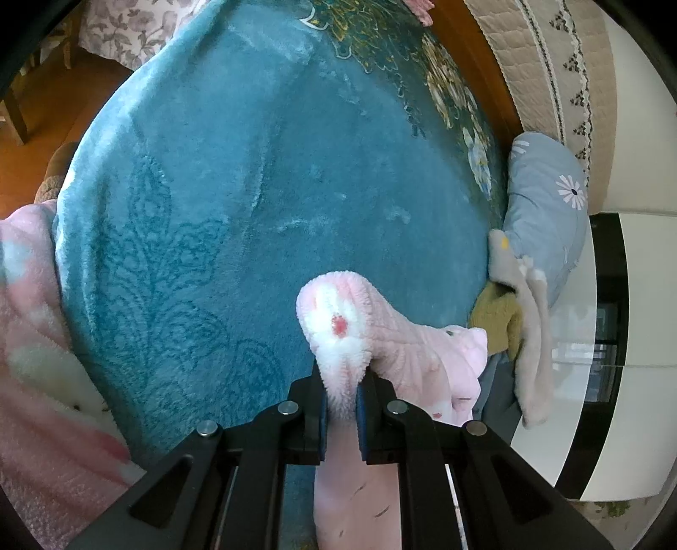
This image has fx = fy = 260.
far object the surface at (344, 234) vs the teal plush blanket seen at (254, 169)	the surface at (344, 234)
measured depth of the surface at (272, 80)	4.7 inches
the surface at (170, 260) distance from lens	3.8 inches
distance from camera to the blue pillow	23.0 inches
